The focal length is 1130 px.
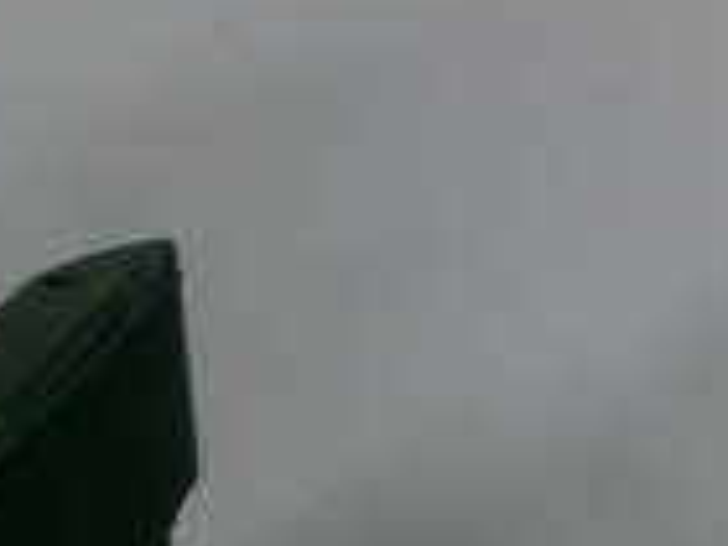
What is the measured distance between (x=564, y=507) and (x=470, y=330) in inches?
1.03

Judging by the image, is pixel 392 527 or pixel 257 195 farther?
pixel 257 195

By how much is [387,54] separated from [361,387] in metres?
0.056

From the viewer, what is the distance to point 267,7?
179 millimetres

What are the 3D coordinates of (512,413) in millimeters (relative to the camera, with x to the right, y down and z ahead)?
(19, 17, 140)

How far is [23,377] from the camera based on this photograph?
0.248 feet

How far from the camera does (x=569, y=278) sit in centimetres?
15.0

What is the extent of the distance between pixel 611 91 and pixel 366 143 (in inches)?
1.48

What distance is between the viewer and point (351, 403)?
14.3 cm

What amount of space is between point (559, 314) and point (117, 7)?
0.280ft

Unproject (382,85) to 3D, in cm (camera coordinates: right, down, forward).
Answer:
(0.3, -2.8, 16.9)

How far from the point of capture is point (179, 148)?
165mm

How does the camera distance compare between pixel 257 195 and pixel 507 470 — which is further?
pixel 257 195

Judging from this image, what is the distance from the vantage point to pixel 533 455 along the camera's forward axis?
137 mm

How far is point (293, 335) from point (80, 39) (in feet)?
0.203

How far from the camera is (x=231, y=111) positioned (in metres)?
0.168

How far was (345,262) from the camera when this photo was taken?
0.502 ft

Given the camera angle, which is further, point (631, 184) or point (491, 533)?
point (631, 184)

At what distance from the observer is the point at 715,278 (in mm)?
148

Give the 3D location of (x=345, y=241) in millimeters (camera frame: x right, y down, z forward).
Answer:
(-2, -4, 155)

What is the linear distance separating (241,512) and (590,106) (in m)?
0.077
